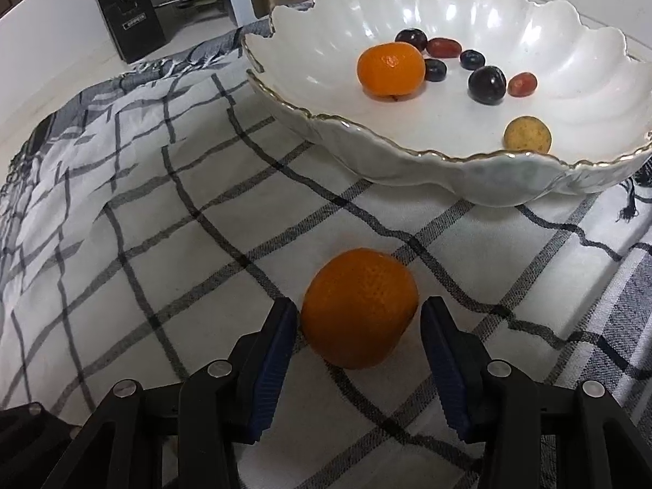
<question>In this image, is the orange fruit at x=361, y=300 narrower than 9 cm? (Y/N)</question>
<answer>Y</answer>
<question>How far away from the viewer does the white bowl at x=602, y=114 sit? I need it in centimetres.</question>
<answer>about 18.3 cm</answer>
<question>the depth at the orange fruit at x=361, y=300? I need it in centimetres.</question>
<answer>about 10.4 cm</answer>
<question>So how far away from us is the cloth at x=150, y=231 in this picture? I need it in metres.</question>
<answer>about 0.183 m</answer>
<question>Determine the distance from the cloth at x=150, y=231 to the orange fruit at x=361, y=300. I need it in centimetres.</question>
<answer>about 15.6 cm</answer>
